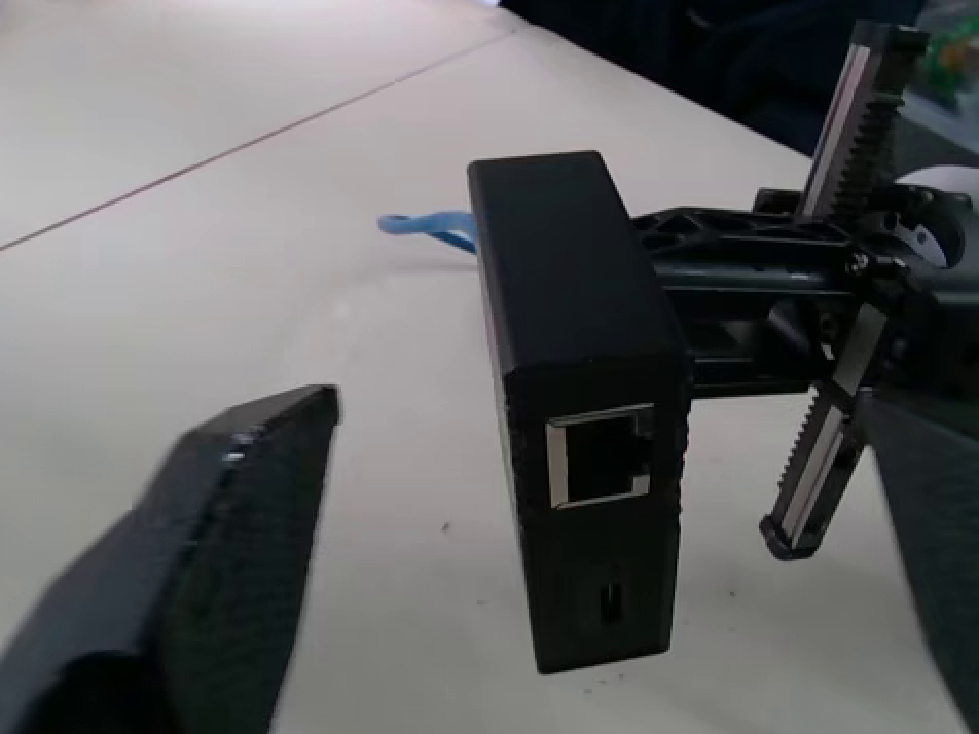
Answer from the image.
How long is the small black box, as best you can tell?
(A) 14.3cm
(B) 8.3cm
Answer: (B)
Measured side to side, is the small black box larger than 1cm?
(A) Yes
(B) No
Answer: (A)
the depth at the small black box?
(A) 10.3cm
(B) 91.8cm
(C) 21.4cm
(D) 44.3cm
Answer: (A)
